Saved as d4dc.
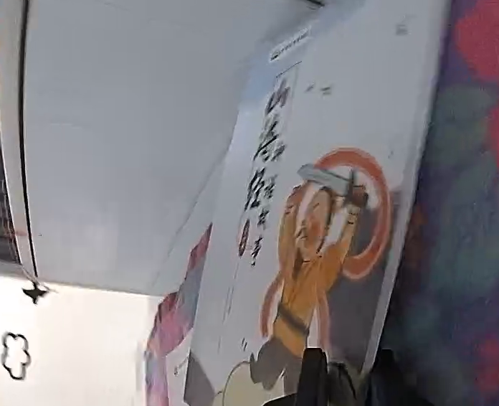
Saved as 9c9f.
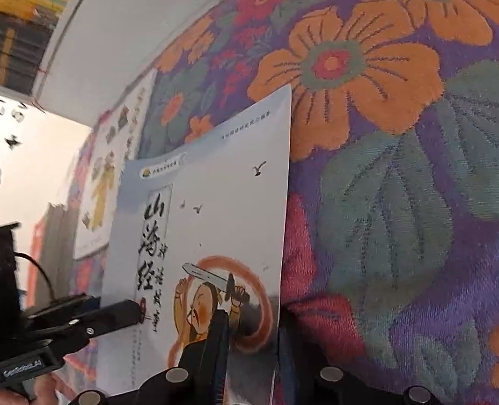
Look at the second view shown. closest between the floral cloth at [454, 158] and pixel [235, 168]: floral cloth at [454, 158]
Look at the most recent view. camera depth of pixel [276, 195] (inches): 5.3
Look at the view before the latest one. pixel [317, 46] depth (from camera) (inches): 7.8
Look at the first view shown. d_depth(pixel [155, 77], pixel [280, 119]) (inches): 3.0
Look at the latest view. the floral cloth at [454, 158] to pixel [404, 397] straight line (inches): 3.2
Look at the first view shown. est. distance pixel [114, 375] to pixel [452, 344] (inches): 67.0
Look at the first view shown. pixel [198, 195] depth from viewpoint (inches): 15.9
